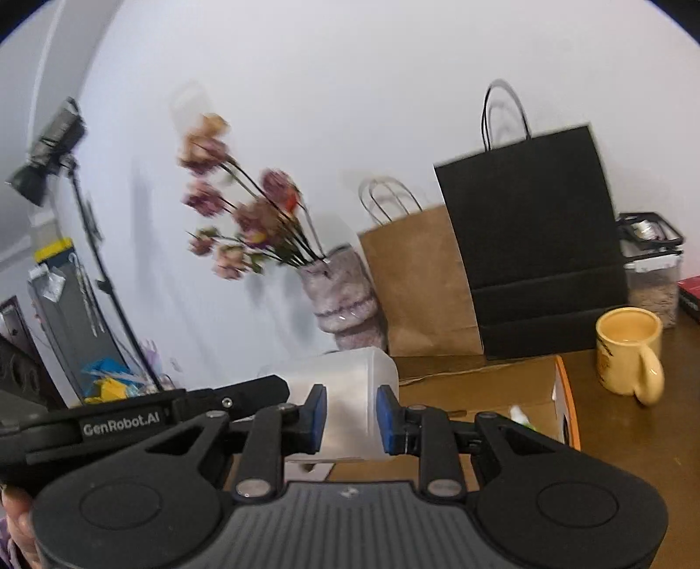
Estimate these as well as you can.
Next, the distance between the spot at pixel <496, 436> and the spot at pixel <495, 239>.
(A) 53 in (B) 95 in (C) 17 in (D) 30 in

C

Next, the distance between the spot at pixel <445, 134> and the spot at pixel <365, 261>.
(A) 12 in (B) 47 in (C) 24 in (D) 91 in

A

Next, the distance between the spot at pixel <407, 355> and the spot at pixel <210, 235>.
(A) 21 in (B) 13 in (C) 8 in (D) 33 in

A

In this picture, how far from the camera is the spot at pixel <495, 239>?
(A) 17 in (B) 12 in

A

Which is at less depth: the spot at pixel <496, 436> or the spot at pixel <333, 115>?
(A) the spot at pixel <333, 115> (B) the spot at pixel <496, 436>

B

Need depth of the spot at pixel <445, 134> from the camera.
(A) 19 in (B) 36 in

A

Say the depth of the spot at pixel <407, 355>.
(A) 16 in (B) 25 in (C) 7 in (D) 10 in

B

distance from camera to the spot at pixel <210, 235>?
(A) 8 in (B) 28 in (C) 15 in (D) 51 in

B

